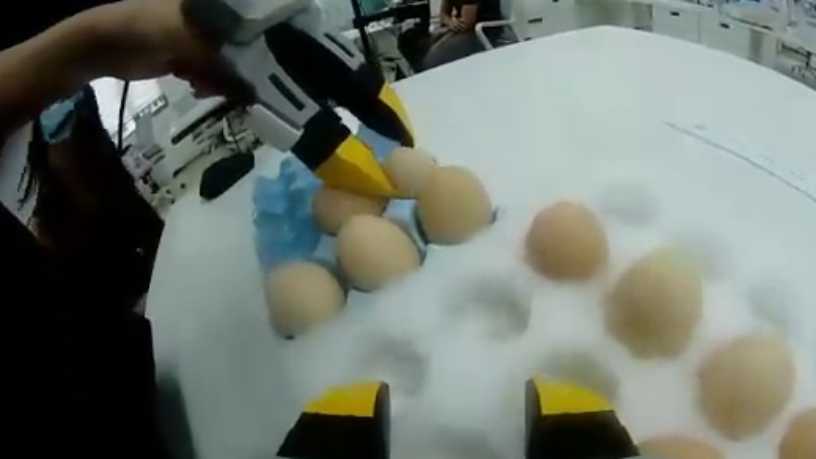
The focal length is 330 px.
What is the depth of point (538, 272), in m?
0.148
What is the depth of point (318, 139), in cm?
15.8
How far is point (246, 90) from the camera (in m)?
0.129
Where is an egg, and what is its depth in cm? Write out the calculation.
Location: (376, 252)
Edges: (340, 266), (402, 233)
Apparent span = √((402 - 340)² + (266 - 233)²) = 70 px
True span ≈ 3.8 cm
Depth = focal length × true span / apparent span = 330 × 3.8 / 70 = 17.9 cm
